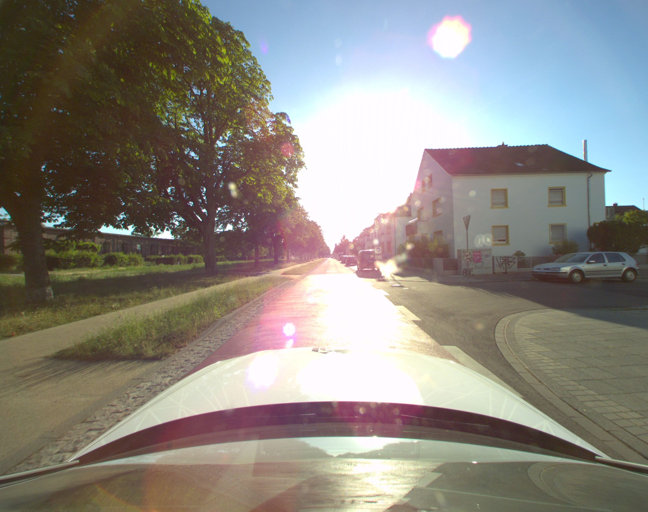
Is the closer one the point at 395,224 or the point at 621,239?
the point at 621,239

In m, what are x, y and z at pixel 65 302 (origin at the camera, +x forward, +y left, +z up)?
(6.98, 7.58, -1.37)

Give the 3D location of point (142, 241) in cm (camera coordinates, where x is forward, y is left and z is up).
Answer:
(5944, 4556, 323)

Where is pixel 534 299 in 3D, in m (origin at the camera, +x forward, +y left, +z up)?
(7.92, -6.73, -1.46)

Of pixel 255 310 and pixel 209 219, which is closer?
pixel 255 310

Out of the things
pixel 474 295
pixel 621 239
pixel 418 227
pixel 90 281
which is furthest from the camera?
pixel 418 227

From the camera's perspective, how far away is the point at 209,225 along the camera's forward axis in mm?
16338

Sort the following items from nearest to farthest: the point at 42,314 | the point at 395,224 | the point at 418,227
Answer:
1. the point at 42,314
2. the point at 418,227
3. the point at 395,224

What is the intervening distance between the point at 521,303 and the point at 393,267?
17.4 m

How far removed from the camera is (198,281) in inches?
533

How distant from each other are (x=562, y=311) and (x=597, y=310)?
0.96 meters

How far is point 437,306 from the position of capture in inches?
283

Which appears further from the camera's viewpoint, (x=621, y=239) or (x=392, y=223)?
(x=392, y=223)

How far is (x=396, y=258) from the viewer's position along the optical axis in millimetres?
25656

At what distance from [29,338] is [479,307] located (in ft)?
33.9

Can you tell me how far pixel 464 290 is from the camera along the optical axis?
967cm

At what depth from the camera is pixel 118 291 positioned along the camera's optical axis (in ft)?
30.4

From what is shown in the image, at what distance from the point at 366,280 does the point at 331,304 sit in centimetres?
725

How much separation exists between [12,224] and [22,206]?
0.64 metres

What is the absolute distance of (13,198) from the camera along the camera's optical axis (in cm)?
690

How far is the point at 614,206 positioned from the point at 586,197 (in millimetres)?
4695

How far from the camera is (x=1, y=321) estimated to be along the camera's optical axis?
532 cm

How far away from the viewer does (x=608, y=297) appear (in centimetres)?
799
